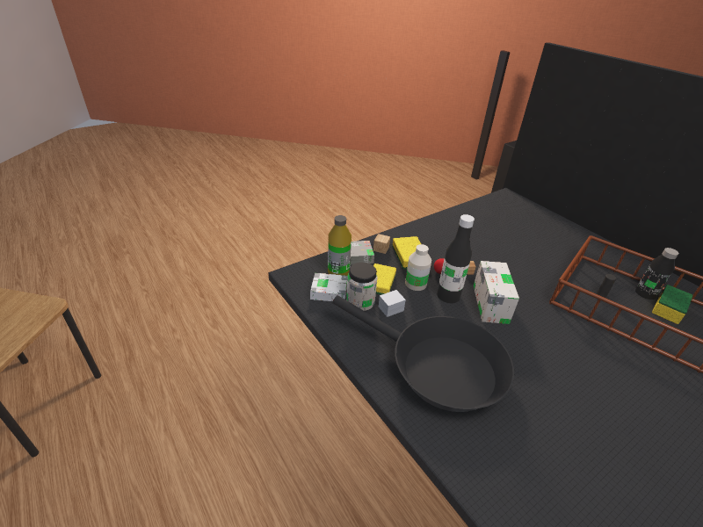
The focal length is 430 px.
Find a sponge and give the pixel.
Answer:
(384,278)

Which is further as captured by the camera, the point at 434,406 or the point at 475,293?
the point at 475,293

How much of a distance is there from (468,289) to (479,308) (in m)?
0.077

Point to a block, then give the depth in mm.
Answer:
[381, 243], 1205 mm

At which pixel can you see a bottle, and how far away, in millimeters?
(418, 269), 1057 millimeters

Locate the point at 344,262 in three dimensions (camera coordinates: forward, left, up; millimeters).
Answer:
(1100, 17, 3)

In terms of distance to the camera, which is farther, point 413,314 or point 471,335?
point 413,314

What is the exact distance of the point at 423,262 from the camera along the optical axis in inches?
41.36

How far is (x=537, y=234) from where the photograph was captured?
1.342m

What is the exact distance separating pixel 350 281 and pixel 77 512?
138.7cm

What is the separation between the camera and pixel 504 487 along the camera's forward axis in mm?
712

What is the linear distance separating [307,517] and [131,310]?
145.7cm

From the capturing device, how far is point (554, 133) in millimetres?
1367

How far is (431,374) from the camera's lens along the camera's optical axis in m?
0.884

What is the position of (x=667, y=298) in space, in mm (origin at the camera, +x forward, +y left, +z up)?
(1056, -783, -86)

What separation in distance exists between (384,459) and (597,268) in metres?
1.086

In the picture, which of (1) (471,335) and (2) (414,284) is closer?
(1) (471,335)

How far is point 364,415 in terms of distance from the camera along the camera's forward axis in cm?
187.0

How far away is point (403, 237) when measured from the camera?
4.073 ft

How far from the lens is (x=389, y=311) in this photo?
1.011 m
